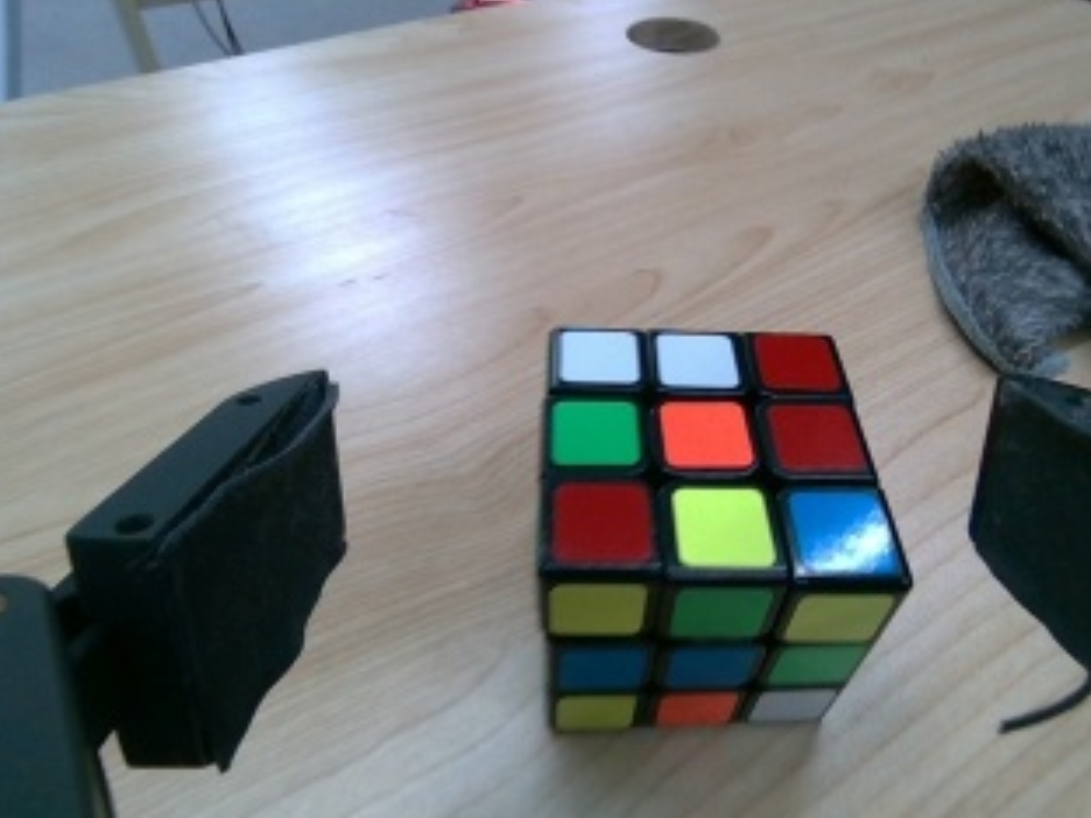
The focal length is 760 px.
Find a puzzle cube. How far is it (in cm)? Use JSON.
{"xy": [704, 533], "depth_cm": 11.6}
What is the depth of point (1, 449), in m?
0.196
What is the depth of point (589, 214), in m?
0.277
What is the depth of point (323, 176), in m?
0.291
